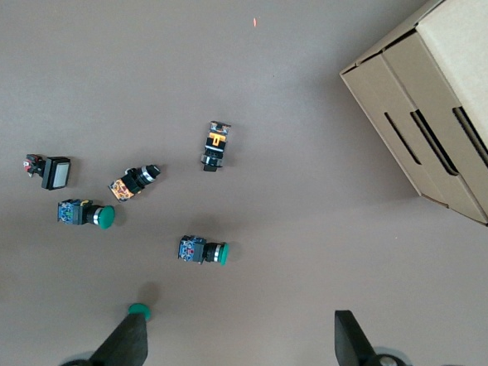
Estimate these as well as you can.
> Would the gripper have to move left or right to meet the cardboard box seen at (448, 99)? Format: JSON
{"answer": "right"}
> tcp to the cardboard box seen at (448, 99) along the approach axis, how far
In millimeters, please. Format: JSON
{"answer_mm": 120}
